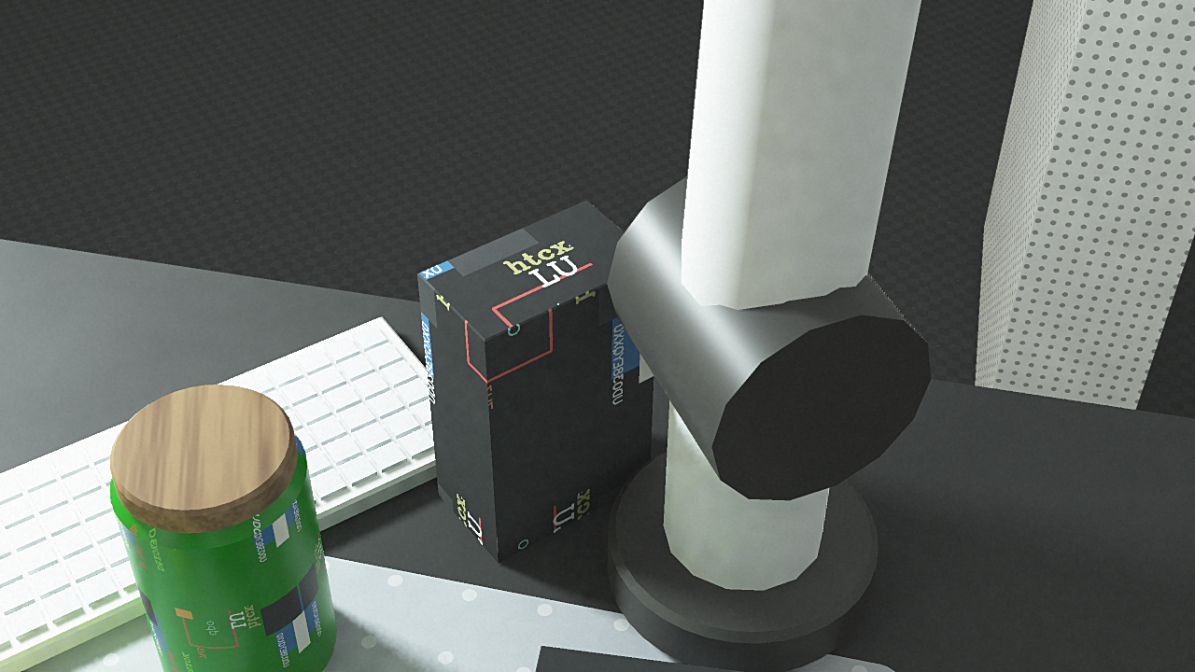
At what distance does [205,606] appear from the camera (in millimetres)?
707

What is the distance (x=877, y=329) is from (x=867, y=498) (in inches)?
9.54

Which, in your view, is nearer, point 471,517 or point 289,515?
point 289,515

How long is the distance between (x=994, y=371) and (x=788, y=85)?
1487 millimetres

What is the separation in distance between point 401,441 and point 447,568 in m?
0.087

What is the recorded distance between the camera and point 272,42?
2.951m

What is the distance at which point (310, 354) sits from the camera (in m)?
0.942

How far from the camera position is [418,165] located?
2659mm

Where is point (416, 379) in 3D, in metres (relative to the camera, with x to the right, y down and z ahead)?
(-0.108, 0.026, 0.926)

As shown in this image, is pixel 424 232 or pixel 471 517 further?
pixel 424 232

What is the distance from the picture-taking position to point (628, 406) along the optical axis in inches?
32.82

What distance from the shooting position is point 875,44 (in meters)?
0.579

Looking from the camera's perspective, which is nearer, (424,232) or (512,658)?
(512,658)

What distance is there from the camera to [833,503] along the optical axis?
2.721 feet

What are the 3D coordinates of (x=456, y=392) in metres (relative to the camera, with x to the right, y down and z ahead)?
(-0.072, 0.029, 0.790)

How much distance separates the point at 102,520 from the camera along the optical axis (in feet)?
2.765

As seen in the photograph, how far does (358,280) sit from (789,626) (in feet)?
5.721
